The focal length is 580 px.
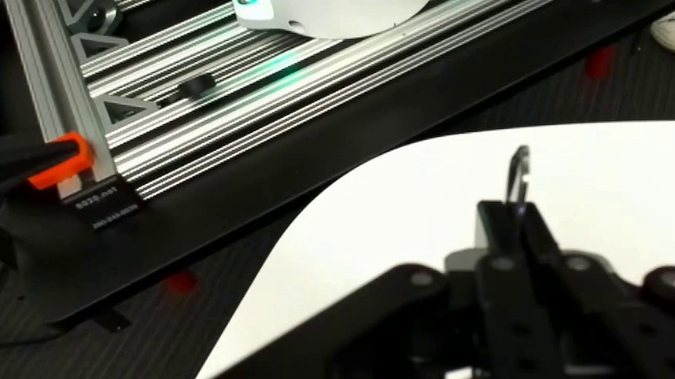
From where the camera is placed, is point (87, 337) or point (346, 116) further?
point (87, 337)

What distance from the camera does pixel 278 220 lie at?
40.1 centimetres

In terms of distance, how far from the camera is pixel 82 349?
1.19 meters

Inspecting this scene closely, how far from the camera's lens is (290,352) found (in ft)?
0.33

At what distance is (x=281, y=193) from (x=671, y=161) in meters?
0.26

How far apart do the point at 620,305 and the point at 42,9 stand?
0.51 m

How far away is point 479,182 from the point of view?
376 millimetres

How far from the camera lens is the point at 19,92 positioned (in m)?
0.49

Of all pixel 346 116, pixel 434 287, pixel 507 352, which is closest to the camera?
pixel 507 352

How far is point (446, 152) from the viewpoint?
39.2 centimetres

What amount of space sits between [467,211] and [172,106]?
0.692ft

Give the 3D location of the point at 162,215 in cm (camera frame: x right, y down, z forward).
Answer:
(-11.7, 1.8, 40.7)

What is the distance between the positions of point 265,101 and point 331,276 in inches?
5.04

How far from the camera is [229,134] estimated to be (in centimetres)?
40.1

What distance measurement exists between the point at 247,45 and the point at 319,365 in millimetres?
366

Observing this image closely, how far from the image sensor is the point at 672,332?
93 mm

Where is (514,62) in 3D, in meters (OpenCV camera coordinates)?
(0.135, -0.097, 0.424)

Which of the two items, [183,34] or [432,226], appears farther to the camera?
[183,34]

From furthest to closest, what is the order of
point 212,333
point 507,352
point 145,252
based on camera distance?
point 212,333, point 145,252, point 507,352

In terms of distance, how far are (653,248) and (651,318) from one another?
0.27 metres

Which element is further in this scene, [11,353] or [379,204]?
[11,353]

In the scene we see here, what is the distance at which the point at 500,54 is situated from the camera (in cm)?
43.0

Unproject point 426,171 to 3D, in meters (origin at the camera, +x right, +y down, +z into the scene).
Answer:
(0.061, -0.013, 0.387)
